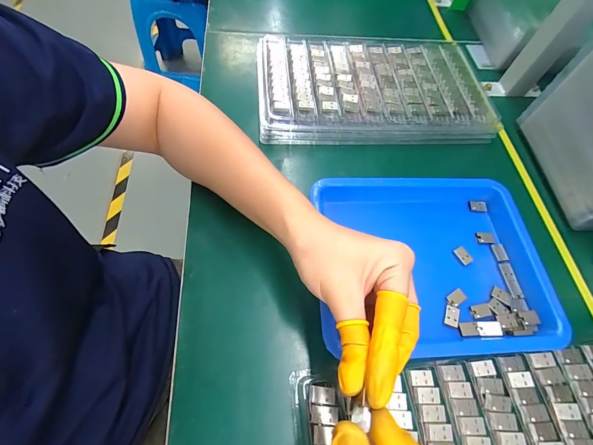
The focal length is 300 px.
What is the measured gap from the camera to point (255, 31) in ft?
1.466

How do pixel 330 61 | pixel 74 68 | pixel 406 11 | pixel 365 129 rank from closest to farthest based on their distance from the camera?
pixel 74 68, pixel 365 129, pixel 330 61, pixel 406 11

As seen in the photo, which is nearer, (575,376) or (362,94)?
(575,376)

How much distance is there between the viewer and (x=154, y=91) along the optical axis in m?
0.286

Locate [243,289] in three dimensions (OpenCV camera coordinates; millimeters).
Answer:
(-48, 61, 275)

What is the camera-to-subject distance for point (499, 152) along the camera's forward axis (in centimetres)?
39.2

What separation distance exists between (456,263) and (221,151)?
24.9 centimetres

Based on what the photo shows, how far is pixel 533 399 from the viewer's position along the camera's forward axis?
24.8cm

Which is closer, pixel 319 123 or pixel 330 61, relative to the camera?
pixel 319 123

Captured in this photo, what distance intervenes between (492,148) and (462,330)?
0.821 feet

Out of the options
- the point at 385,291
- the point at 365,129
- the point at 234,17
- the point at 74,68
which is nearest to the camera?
the point at 385,291

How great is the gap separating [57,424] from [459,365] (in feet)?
1.177

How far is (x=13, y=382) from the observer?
215 mm

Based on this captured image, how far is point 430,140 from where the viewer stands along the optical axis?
379 millimetres

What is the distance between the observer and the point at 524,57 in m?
0.399

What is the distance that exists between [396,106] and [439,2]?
1.107 feet

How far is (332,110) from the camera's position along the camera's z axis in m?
0.362

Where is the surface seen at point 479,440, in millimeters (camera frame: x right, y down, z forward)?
(140, 167, 231)

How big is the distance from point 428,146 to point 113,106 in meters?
0.347

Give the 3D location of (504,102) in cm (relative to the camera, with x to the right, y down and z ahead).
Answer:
(30.3, -17.5, 44.0)

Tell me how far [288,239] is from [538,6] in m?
0.648

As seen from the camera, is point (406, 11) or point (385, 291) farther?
point (406, 11)

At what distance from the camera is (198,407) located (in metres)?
0.231
